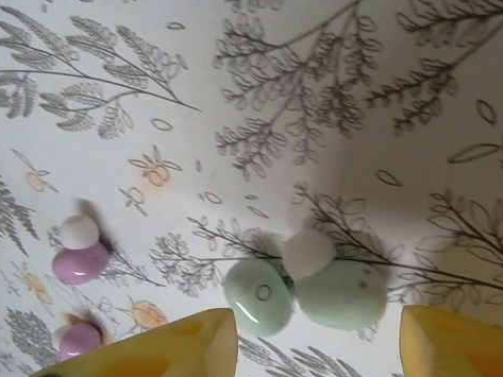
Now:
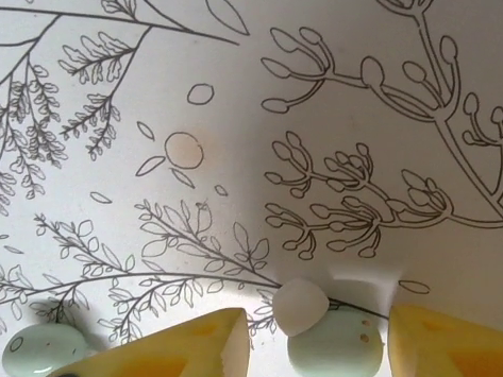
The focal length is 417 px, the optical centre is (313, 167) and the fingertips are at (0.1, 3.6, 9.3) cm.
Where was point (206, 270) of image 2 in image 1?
[496, 280]
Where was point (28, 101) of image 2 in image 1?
[336, 57]
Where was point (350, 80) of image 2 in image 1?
out of view
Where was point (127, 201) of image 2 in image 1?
[422, 187]
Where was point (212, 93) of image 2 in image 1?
out of view
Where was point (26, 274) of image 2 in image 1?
[263, 238]
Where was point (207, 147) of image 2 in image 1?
out of view
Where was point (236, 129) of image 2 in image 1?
out of view
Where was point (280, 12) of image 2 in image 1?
out of view
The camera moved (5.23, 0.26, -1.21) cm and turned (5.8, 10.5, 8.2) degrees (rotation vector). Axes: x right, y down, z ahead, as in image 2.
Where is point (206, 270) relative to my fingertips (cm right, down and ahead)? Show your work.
Same point in image 1: (496, 280)
Lens distortion: small
Without the rotation = (496, 280) rotated by (-5.8, -10.5, -8.2) degrees = (431, 296)
Disparity in x = 431 - 206 = 225 px
Pixels from centre = 431 - 313 = 118 px
Depth = (focal length × move right - pixels from centre × move ahead) / disparity = (417 × 5.23 - 118 × (-1.21)) / 225 = (2180.91 - (-142.78)) / 225 = 2323.69 / 225 = 10.3 cm
Right of the camera = (x - centre x) × depth / focal length = (206 - 313) × 10.3 / 417 = -2.6 cm
Down from the camera = (y - centre y) × depth / focal length = (270 - 167) × 10.3 / 417 = 2.5 cm
Offset = (right, down, depth) - fingertips = (-2.6, 2.5, 10.3) - (0.1, 3.6, 9.3) = (-2.7, -1.1, 1.0) cm
Between the fingers? maybe
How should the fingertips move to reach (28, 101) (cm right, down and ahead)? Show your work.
Same point in image 1: (336, 57)
Lens distortion: small
Without the rotation = (336, 57) rotated by (-5.8, -10.5, -8.2) degrees = (247, 104)
Disparity in x = 247 - 28 = 219 px
Pixels from centre = 247 - 313 = -66 px
Depth = (focal length × move right - pixels from centre × move ahead) / disparity = (417 × 5.23 - (-66) × (-1.21)) / 219 = (2180.91 - 79.86) / 219 = 2101.05 / 219 = 9.6 cm
Right of the camera = (x - centre x) × depth / focal length = (28 - 313) × 9.6 / 417 = -6.6 cm
Down from the camera = (y - centre y) × depth / focal length = (101 - 167) × 9.6 / 417 = -1.5 cm
Offset = (right, down, depth) - fingertips = (-6.6, -1.5, 9.6) - (0.1, 3.6, 9.3) = (-6.7, -5.1, 0.3) cm
Between the fingers? no
